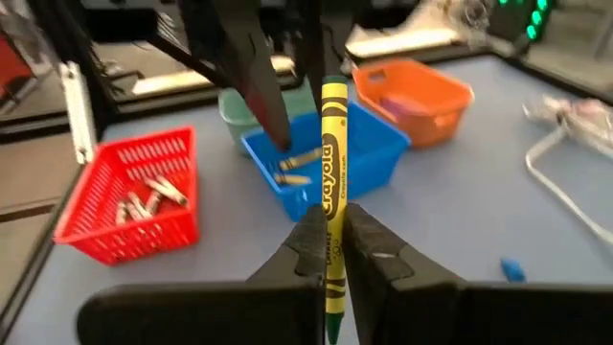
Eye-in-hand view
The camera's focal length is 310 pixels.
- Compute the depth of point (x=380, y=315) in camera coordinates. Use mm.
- approximately 69 mm
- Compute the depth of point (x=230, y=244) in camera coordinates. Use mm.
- approximately 306 mm
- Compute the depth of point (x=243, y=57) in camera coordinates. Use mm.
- approximately 132 mm
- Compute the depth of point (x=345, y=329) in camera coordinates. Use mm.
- approximately 234 mm
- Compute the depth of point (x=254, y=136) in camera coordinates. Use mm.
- approximately 353 mm
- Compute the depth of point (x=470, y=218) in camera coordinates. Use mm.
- approximately 305 mm
